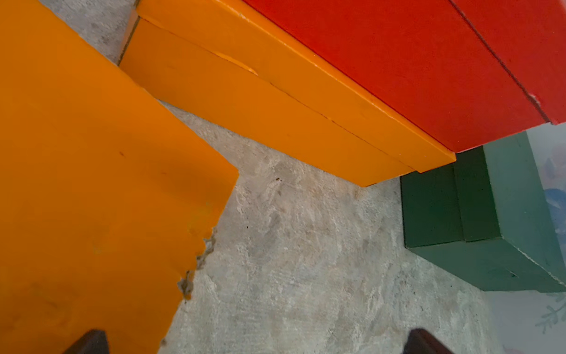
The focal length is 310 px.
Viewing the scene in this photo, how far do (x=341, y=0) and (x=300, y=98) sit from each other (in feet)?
0.28

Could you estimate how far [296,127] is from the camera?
0.988ft

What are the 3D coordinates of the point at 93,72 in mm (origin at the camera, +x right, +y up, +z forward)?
(-78, 40, 122)

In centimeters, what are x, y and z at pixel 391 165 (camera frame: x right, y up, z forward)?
(12.3, 1.3, 36.8)

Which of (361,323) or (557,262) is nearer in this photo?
(361,323)

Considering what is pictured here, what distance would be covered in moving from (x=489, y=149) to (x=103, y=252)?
48.1cm

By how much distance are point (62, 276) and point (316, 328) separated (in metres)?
0.26

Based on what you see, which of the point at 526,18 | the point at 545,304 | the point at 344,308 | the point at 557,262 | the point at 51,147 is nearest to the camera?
the point at 51,147

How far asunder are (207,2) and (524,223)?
488 mm

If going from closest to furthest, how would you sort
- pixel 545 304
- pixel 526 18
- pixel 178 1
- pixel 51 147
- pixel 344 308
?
pixel 51 147 → pixel 178 1 → pixel 526 18 → pixel 344 308 → pixel 545 304

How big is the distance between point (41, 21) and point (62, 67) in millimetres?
19

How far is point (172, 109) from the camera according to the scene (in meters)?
0.27

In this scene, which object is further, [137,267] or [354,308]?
[354,308]

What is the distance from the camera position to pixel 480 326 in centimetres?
55.2

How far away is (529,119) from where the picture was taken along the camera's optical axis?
29.0cm

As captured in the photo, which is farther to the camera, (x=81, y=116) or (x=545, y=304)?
(x=545, y=304)

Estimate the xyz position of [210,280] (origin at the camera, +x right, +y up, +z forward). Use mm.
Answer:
(-60, -79, 255)

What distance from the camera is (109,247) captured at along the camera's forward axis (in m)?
0.11

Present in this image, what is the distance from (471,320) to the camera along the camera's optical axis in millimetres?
541

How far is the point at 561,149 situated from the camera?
642 millimetres

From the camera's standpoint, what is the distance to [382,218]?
446 millimetres

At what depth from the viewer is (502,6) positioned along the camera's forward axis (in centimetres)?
19.0

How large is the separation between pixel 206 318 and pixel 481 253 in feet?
1.20
